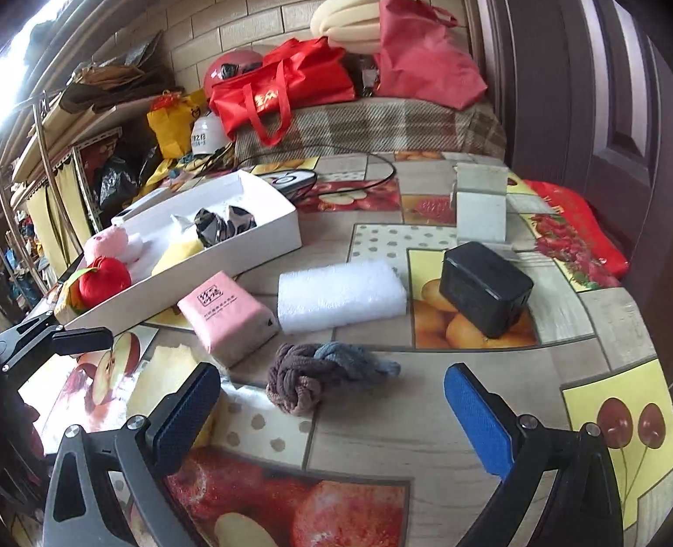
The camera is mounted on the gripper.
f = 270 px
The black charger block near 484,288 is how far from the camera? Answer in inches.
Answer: 6.1 inches.
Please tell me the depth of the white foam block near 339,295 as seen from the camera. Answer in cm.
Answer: 18.6 centimeters.
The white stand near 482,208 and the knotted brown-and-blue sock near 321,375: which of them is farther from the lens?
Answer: The white stand.
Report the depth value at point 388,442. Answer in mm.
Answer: 119 millimeters.
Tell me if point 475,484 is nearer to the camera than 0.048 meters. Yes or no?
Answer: No.
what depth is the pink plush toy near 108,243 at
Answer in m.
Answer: 0.257 meters.
